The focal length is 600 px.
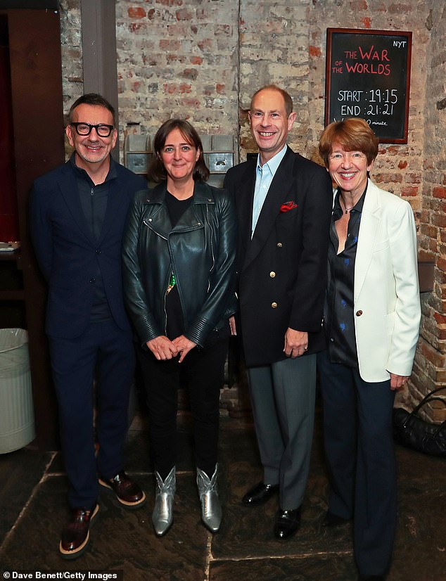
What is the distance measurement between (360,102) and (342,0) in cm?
64

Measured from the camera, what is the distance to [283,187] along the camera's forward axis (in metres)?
2.54

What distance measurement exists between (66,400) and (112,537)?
26.0 inches

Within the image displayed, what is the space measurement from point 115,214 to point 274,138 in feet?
2.48

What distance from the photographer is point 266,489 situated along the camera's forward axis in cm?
299

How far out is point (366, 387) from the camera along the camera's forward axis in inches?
92.0

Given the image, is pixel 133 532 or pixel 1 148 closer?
pixel 133 532

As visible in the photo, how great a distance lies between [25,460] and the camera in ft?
11.2

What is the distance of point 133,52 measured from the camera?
3.78 metres

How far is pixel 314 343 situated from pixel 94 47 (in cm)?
193

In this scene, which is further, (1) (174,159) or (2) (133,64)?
(2) (133,64)

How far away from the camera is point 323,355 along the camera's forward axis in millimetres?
2543

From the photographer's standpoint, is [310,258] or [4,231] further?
[4,231]

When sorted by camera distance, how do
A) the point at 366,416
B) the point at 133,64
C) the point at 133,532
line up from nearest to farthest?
1. the point at 366,416
2. the point at 133,532
3. the point at 133,64

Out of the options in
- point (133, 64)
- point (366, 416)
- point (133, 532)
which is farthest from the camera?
point (133, 64)

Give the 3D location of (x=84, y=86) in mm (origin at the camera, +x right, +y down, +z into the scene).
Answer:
(-727, -1069, 3158)

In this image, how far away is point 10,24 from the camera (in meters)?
3.06

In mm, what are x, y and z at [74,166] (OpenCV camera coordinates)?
(-646, -539, 2621)

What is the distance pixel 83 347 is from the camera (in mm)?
2646

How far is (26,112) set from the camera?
3.14 metres

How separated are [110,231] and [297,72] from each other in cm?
178

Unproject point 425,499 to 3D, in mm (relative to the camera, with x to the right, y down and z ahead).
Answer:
(1012, 1047, 3021)

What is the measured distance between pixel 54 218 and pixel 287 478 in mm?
1543
